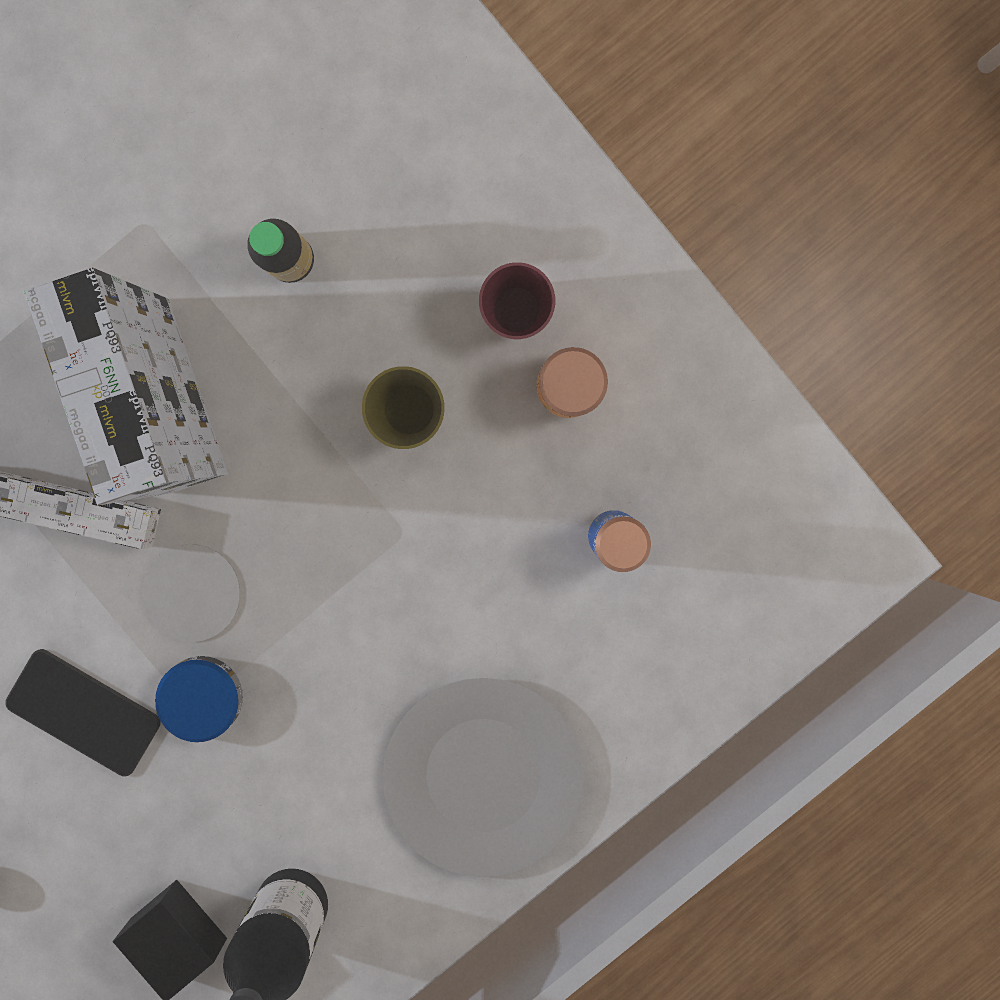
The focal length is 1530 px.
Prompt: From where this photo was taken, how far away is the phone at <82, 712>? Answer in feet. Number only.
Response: 5.2

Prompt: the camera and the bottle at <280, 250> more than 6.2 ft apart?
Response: no

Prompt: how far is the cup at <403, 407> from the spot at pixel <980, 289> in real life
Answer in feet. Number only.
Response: 4.2

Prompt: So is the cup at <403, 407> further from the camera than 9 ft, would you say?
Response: no

